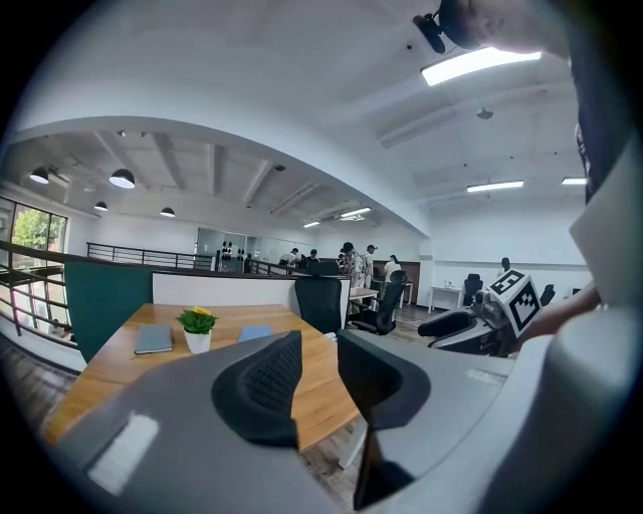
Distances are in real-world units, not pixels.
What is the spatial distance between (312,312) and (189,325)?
37.21 inches

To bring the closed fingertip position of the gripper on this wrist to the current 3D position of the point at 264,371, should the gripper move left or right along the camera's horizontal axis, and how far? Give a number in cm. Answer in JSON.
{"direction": "left", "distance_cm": 3.8}

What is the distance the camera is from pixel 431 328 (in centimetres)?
22.2

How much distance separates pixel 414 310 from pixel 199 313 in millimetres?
4693

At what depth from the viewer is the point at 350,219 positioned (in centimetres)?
510.2

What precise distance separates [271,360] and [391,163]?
11.217 feet

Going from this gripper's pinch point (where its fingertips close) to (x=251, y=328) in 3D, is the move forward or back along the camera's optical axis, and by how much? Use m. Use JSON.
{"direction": "forward", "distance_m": 0.587}

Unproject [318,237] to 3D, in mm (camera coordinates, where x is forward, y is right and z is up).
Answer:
(5395, -79, 615)

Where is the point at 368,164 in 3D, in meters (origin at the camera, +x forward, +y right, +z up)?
(2.098, 0.730, 1.407)

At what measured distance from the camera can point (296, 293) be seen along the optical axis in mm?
1188

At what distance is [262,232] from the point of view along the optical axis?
5.359m

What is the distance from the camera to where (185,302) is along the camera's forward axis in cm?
78.1

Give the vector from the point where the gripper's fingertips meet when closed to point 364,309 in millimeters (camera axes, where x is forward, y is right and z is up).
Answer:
(1750, 548, -664)

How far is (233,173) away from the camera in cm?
380.9

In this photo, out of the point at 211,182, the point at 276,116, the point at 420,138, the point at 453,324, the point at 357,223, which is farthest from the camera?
the point at 357,223

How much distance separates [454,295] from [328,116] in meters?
4.705

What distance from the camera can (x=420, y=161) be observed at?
8.168 ft

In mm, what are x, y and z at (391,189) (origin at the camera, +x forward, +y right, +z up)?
(2475, 1265, 1182)

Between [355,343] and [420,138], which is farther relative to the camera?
[420,138]

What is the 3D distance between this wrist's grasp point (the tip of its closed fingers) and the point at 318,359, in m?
0.561

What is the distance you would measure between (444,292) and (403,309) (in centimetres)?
122.7

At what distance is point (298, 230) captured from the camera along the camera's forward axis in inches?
214.55

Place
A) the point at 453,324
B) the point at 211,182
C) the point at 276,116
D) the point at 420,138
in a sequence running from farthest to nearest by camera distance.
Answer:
the point at 211,182 → the point at 420,138 → the point at 276,116 → the point at 453,324

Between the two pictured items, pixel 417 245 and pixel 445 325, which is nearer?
pixel 445 325

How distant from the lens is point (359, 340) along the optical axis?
0.081 m

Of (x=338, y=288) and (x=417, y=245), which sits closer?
(x=338, y=288)

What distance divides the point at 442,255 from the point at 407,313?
1862 millimetres
